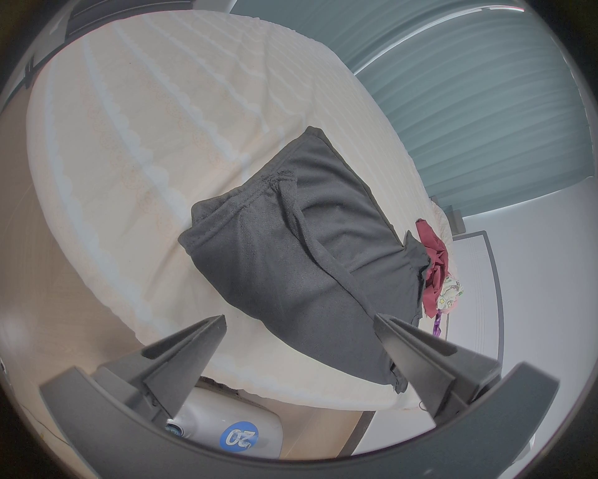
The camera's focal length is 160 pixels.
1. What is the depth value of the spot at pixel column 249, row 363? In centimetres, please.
13 cm
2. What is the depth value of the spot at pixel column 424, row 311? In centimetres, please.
48 cm
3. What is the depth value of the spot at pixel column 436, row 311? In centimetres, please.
47 cm
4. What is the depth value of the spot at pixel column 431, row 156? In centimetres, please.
112 cm
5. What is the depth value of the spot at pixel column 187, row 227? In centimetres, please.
12 cm
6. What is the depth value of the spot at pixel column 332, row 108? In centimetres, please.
34 cm
